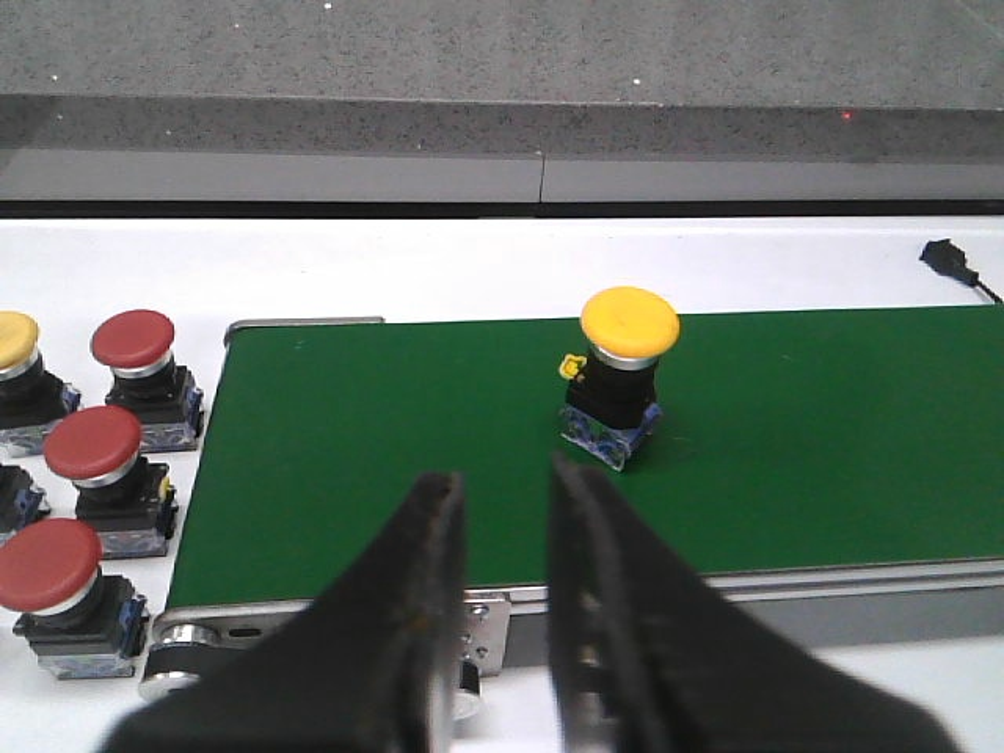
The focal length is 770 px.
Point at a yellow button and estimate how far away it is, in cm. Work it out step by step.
Location: (629, 322)
Endpoints: (581, 323), (680, 323)
Size in the image = 680 - 581 = 99 px
Actual size ≈ 3.8 cm
Depth = focal length × actual size / size in the image = 770 × 3.8 / 99 = 29.6 cm
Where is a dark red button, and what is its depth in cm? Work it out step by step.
Location: (50, 560)
Endpoints: (50, 520), (50, 607)
Size in the image = 607 - 520 = 87 px
Actual size ≈ 3.5 cm
Depth = focal length × actual size / size in the image = 770 × 3.5 / 87 = 31.0 cm
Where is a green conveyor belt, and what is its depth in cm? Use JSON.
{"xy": [827, 438], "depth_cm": 35.3}
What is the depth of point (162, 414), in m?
0.396
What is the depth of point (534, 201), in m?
0.586
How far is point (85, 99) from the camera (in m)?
0.498
